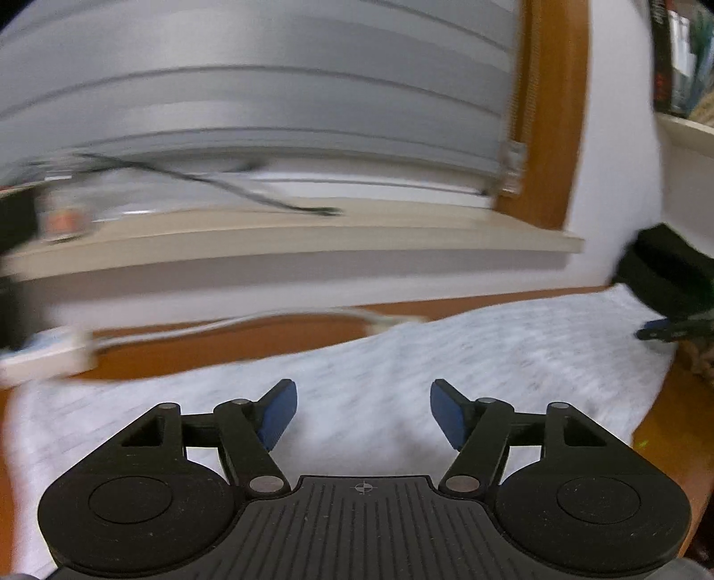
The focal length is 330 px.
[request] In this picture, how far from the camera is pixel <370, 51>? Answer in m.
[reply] 0.334 m
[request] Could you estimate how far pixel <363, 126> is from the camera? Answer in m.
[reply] 0.381 m
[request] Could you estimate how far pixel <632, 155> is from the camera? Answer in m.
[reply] 0.501 m
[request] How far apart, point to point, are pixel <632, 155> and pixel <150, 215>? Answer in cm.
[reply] 86.4 cm
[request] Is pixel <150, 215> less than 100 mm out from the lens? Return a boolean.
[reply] false
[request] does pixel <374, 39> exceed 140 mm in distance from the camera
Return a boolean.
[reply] true
